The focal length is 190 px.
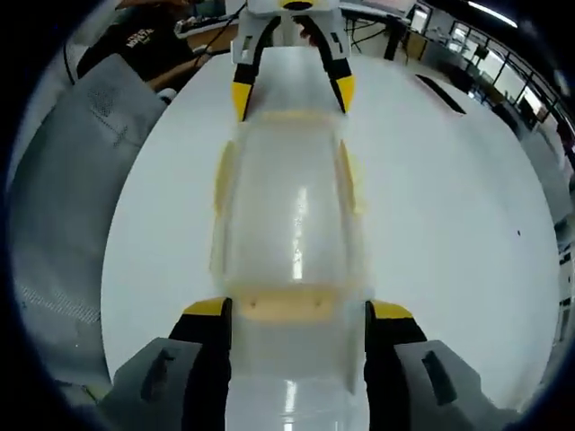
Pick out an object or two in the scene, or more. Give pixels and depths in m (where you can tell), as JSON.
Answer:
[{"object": "container", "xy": [287, 224], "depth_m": 0.144}, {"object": "end latch", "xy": [282, 305], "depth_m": 0.121}, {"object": "grey chair", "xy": [73, 179]}]

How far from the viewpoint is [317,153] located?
0.173 metres

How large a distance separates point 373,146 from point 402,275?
0.132 meters

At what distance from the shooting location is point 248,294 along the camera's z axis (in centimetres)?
12.3

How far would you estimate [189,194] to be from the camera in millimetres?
156

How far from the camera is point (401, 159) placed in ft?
0.576

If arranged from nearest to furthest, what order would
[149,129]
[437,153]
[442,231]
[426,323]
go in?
[426,323], [442,231], [437,153], [149,129]

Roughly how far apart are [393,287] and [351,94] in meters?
0.196

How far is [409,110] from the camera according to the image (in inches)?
8.65

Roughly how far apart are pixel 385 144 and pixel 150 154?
284mm

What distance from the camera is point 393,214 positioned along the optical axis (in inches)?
5.90

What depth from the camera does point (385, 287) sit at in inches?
4.96

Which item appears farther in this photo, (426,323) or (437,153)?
(437,153)

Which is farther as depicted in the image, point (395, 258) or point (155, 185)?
point (155, 185)

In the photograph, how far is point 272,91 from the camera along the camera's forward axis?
0.732ft

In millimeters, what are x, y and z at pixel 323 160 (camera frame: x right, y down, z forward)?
(27, -55, 170)

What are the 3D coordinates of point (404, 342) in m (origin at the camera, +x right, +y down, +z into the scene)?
(0.049, 0.055, 0.061)

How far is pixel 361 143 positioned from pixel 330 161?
0.156 feet
